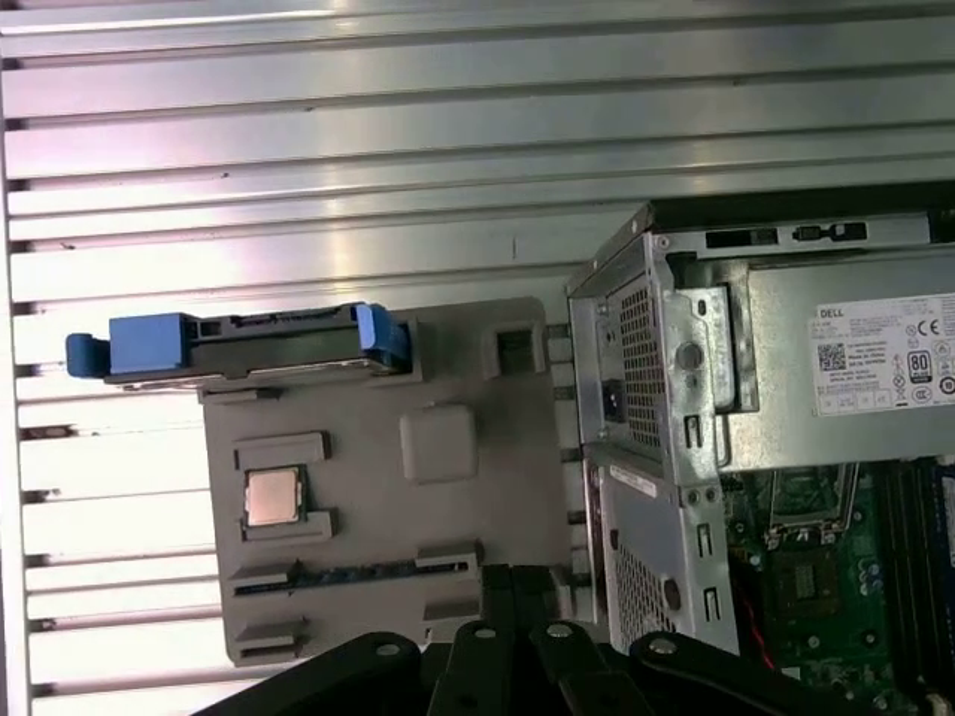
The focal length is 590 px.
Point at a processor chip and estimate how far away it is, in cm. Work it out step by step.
Position in the image: (273, 491)
Endpoints: (246, 499), (302, 494)
Span in the image = √((302 − 246)² + (499 − 494)²) = 56 px
Physical span ≈ 3.4 cm
Distance = focal length × physical span / span in the image = 590 × 3.4 / 56 = 35.8 cm
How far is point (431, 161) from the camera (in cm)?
38.5
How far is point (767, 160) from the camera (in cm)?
39.1
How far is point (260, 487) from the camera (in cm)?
35.6
